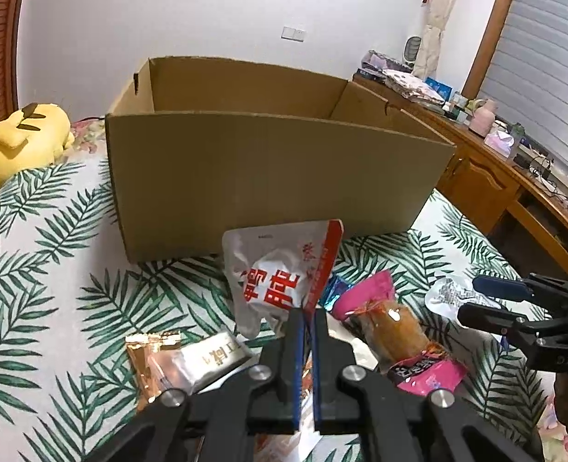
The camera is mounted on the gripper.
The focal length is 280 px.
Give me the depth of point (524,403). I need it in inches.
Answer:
6.2
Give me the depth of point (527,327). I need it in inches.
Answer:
4.8
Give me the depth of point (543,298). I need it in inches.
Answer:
6.5
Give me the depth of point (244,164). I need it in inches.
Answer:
7.2
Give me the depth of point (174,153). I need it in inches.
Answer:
6.3
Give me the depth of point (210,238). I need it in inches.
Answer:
8.7
